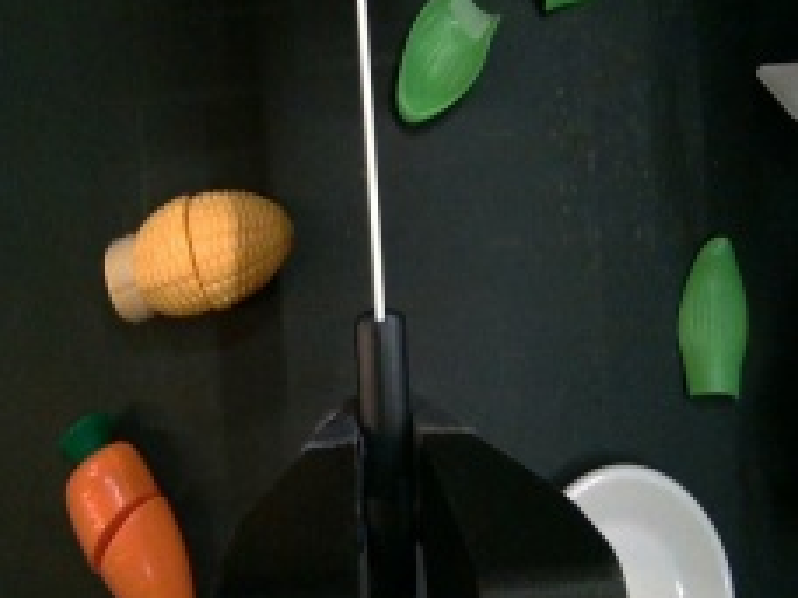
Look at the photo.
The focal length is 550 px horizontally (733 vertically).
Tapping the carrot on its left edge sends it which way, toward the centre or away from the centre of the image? Toward the centre
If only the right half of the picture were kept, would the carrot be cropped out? Yes
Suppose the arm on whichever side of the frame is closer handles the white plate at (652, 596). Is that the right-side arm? Yes
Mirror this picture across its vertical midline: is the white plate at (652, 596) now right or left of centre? Left
